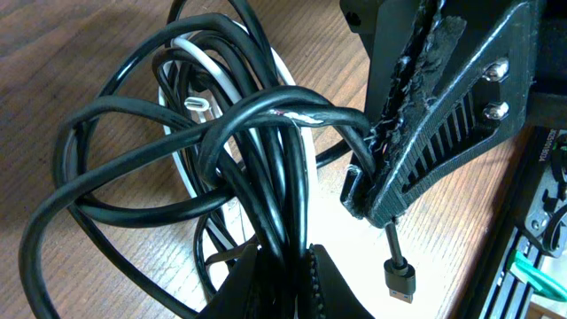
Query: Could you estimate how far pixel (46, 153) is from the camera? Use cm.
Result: 16.7
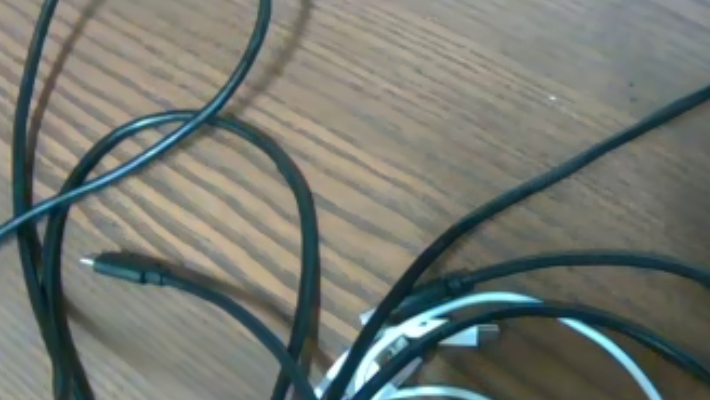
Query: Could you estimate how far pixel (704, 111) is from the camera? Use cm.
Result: 25.1
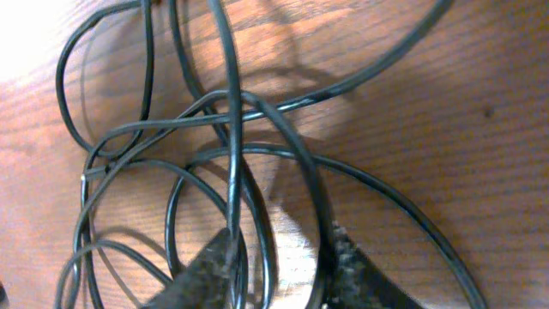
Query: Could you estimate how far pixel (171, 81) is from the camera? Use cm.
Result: 15.5
